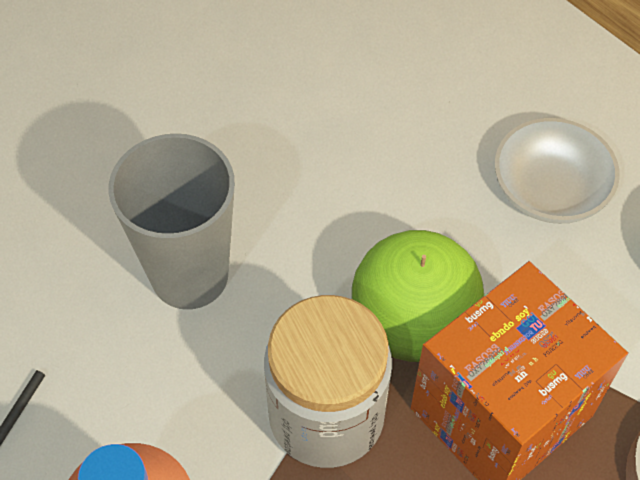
The camera depth at the bowl @ (556, 170) is 77.1 cm.
Depth-wise, of the box @ (514, 376) and the cup @ (177, 202), the nearer is the box.
The depth of pixel (271, 432) is 67.4 cm.
Of the jar @ (327, 380) and pixel (285, 234), the one sitting further away is pixel (285, 234).
From the lens, pixel (514, 293) is about 61.7 cm away.
Pixel (526, 398) sits 58.5 cm from the camera.
